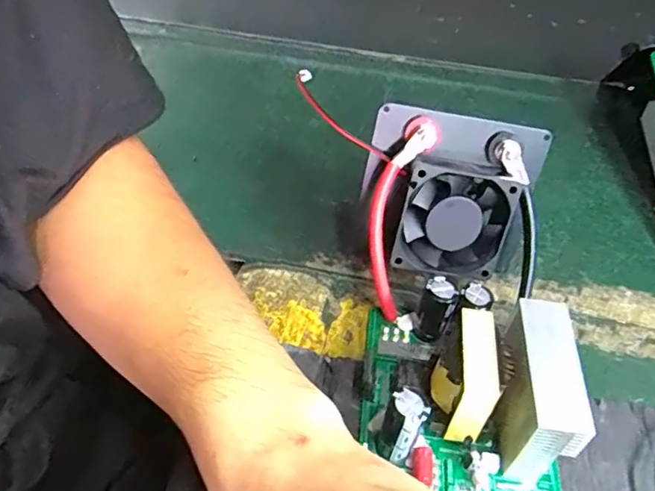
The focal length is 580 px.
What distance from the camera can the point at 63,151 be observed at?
0.851 feet

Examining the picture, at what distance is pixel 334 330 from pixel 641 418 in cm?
16.7

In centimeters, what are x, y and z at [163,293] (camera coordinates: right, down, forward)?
(-7.3, 2.1, 25.6)

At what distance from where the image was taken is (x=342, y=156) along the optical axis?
17.01 inches

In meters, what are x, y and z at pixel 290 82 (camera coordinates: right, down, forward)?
(-0.032, -0.143, 0.510)

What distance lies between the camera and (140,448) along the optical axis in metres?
0.38

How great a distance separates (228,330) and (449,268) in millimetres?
139

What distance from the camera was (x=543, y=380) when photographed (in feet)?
0.84

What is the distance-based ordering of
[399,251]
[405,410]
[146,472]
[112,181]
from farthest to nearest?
[146,472] > [399,251] > [112,181] > [405,410]

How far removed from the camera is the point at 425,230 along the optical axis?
1.047 ft

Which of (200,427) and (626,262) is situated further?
(626,262)

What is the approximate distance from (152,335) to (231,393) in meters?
0.05

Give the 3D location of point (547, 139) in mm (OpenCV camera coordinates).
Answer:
(122, -59, 325)

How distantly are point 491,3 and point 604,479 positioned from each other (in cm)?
118.1

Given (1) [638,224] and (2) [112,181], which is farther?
(1) [638,224]

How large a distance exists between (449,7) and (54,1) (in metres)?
1.16

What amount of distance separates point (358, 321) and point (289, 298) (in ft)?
0.14

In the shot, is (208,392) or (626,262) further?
(626,262)

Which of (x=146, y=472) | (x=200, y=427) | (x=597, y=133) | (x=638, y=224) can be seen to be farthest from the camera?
(x=597, y=133)

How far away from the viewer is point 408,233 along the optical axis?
1.054 ft

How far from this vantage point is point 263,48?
1.777ft

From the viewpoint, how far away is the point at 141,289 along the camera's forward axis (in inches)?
10.22

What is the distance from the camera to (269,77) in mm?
517
